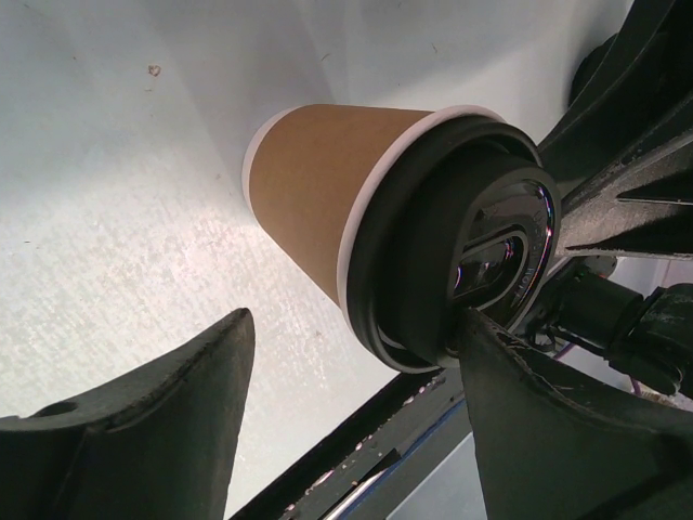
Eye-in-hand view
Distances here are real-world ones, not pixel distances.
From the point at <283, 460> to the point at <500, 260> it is 22.1 centimetres.
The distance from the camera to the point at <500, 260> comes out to 14.7 centimetres.
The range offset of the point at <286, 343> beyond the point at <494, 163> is 12.8 centimetres.
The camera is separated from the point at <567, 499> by 6.9 centimetres.
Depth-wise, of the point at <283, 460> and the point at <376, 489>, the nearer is the point at <283, 460>.
